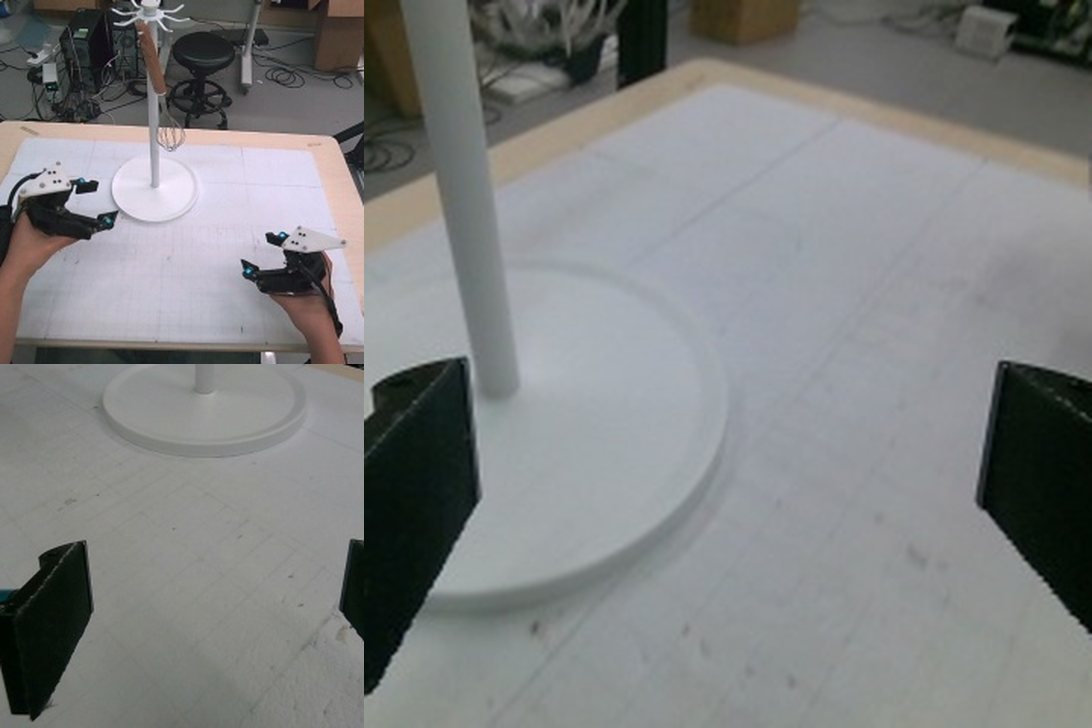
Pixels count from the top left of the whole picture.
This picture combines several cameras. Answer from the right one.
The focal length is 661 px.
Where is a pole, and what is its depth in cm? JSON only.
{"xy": [459, 195], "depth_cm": 22.9}
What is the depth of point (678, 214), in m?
0.442
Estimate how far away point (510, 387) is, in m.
0.295
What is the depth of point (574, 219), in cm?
43.0
